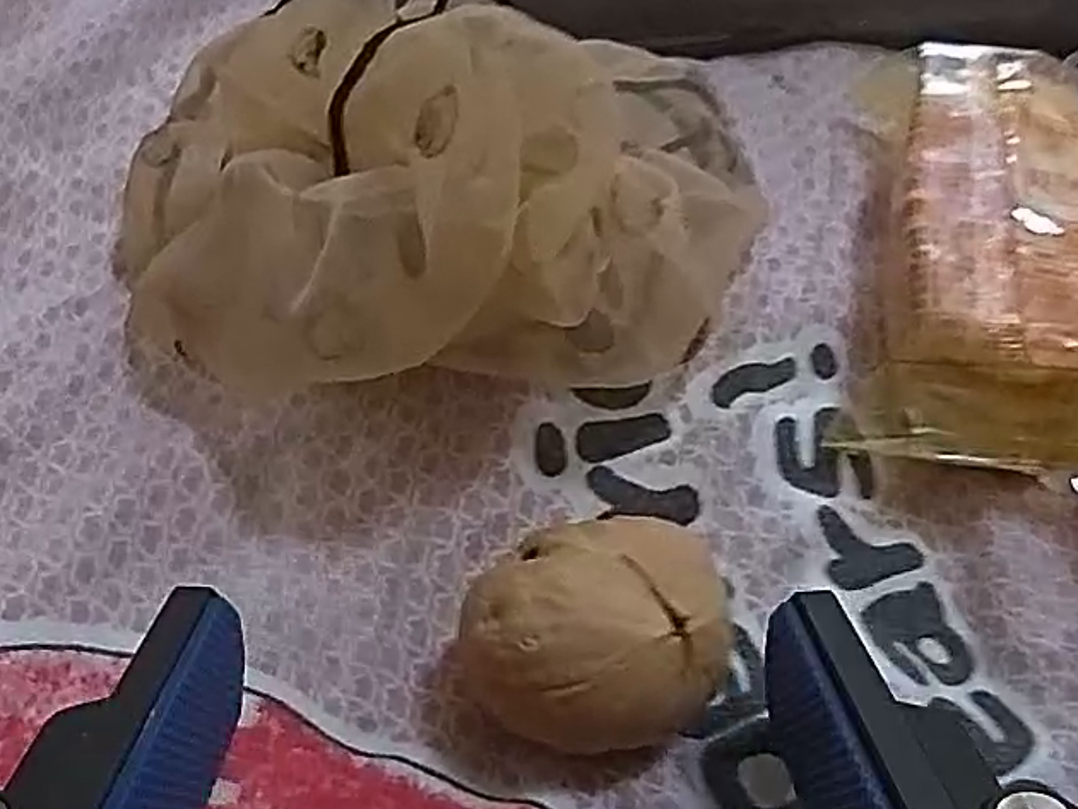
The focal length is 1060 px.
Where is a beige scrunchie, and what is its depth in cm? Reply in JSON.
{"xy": [421, 207], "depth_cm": 13.4}
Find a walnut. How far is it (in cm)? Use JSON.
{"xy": [592, 635], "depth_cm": 11.3}
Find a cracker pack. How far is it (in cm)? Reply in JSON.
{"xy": [1012, 233], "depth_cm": 15.6}
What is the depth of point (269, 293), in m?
0.140
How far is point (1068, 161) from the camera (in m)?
0.165
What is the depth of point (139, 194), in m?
0.166
